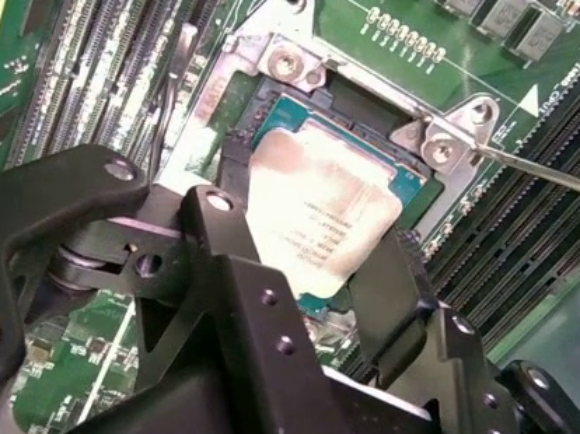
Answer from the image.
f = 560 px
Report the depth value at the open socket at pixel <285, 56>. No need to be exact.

roughly 14 cm

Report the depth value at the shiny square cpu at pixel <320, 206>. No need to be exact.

roughly 14 cm

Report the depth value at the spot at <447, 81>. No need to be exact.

roughly 14 cm

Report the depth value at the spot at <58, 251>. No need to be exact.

roughly 10 cm

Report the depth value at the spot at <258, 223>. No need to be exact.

roughly 14 cm

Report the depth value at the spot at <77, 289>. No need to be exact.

roughly 10 cm

